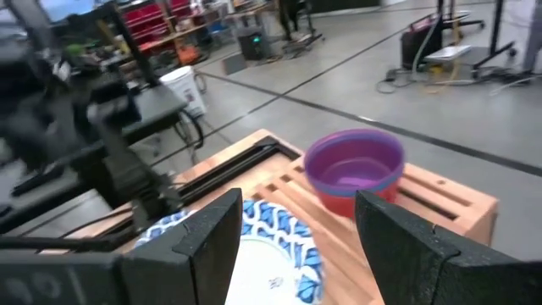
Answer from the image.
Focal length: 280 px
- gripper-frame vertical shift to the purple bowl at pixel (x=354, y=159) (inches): 3.4 down
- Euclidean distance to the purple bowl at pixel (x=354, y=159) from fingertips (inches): 11.6
